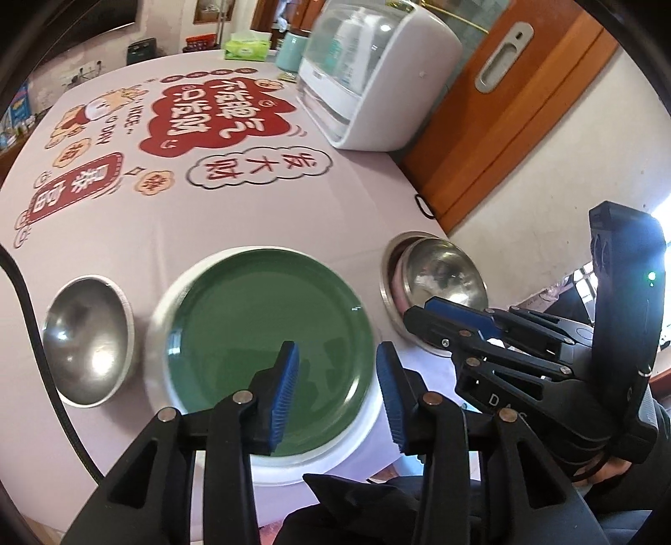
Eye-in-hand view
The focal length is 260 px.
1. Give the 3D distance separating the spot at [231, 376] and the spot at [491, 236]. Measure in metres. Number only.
0.385
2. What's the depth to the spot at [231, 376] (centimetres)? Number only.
18.7
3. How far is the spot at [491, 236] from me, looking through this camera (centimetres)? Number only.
33.7
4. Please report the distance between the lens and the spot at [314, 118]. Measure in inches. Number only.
16.6
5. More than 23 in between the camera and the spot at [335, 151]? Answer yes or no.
No
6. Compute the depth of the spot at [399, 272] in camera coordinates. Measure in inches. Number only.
9.7
